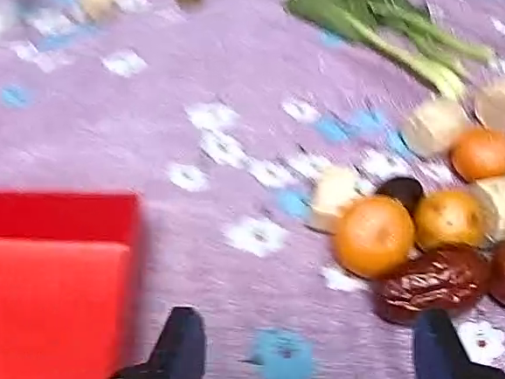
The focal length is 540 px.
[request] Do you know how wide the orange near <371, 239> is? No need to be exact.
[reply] 0.03m
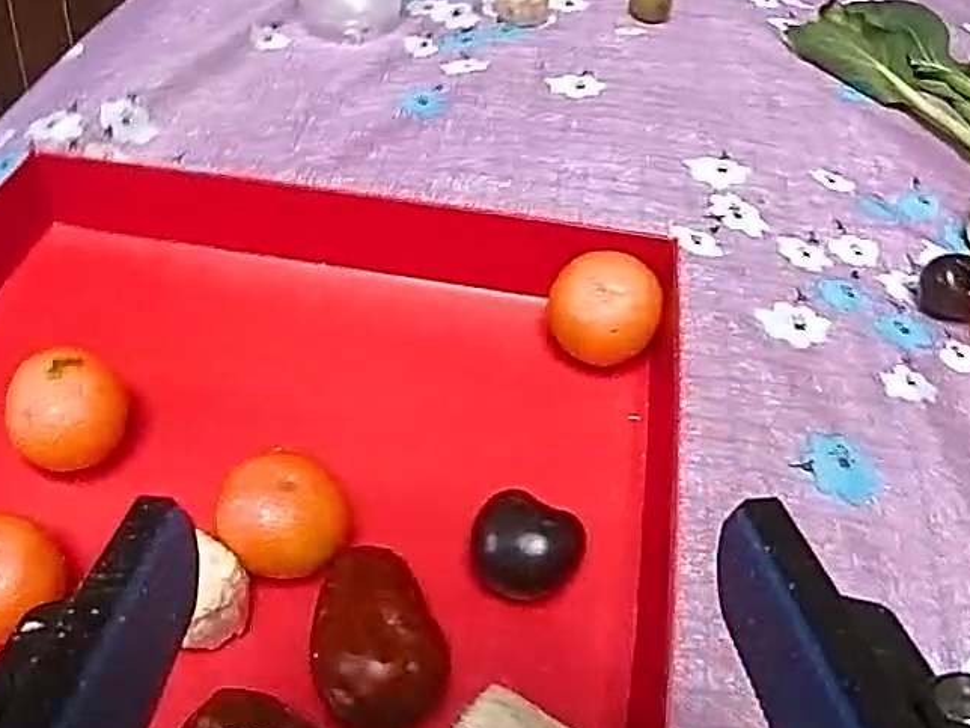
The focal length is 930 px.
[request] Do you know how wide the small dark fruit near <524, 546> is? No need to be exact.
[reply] 0.03m
